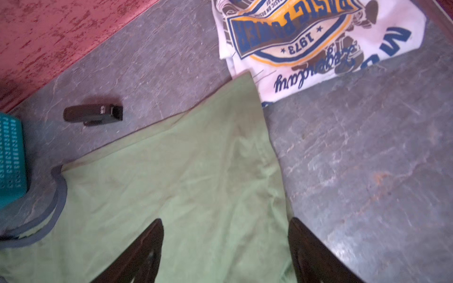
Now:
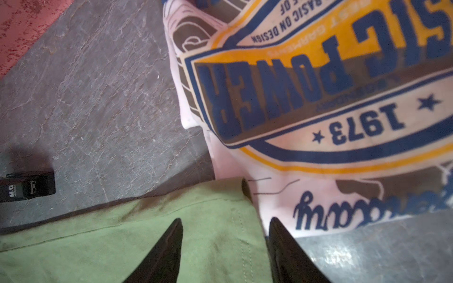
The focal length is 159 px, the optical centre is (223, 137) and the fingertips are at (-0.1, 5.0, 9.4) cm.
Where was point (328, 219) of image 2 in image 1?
[288, 82]
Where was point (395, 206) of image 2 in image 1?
[312, 69]
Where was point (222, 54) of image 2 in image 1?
[242, 17]
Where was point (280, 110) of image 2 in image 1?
[267, 39]
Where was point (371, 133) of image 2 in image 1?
[303, 46]
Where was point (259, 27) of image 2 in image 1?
[257, 11]
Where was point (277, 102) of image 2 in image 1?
[265, 36]
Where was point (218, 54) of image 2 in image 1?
[241, 17]
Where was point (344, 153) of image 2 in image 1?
[294, 57]
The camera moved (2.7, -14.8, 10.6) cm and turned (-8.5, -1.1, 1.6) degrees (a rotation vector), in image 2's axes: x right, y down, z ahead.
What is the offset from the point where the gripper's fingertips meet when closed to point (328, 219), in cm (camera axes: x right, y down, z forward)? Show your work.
Match in image 1: (288, 82)
Lens distortion: small, but non-square pixels can throw off triangulation
Estimated depth ≈ 9.4 cm
Right of the camera ≈ 6.2 cm
Down from the camera ≈ 4.5 cm
Offset = (right, down, depth) - fingertips = (6.2, 4.5, 9.4) - (-0.1, 5.0, 9.4) = (6.3, -0.5, 0.0) cm
Would the fingertips close on that exact spot? no
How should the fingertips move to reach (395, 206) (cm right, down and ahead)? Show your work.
Match in image 1: (312, 69)
Lens distortion: small, but non-square pixels can throw off triangulation
Estimated depth ≈ 8.2 cm
Right of the camera ≈ 8.8 cm
Down from the camera ≈ 3.3 cm
Offset = (right, down, depth) - fingertips = (8.8, 3.3, 8.2) - (-0.1, 5.0, 9.4) = (8.9, -1.7, -1.2) cm
Would the fingertips close on that exact spot? no
